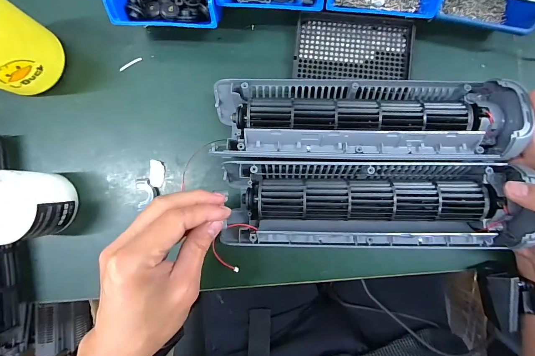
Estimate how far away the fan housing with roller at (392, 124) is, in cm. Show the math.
Endpoints: (217, 116), (533, 120)
Real size ≈ 32.9 cm
Size in the image = sqrt((533 - 217)^2 + (120 - 116)^2) = 316 px
Focal length ≈ 290 px
Depth = focal length * real size / size in the image = 290 * 32.9 / 316 = 30.2 cm
